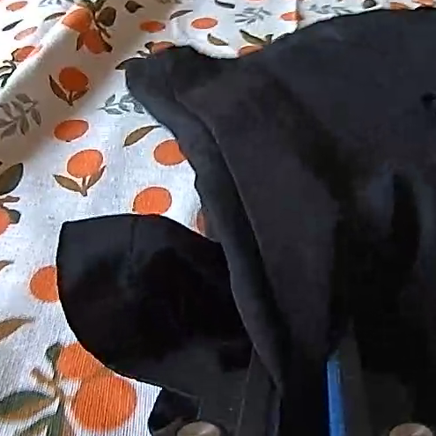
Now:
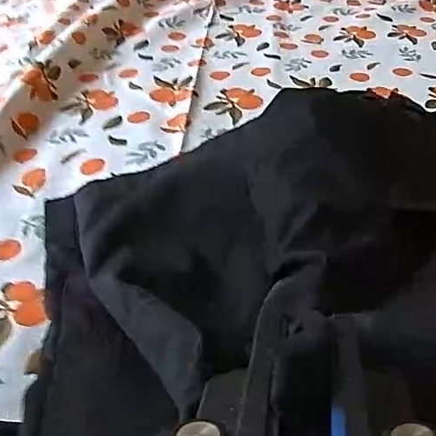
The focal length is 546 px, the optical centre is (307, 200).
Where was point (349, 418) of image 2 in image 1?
on the gripper
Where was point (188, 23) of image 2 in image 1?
out of view
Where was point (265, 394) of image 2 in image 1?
on the gripper
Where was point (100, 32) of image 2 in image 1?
out of view
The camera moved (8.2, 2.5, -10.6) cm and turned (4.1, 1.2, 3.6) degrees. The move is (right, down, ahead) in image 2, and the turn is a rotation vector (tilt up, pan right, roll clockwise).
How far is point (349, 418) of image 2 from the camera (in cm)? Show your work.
Match in image 1: it moves with the camera, so can't triangulate
Depth ≈ 8.2 cm
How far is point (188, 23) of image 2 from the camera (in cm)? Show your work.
Match in image 1: out of view, so can't triangulate
Depth ≈ 60.5 cm
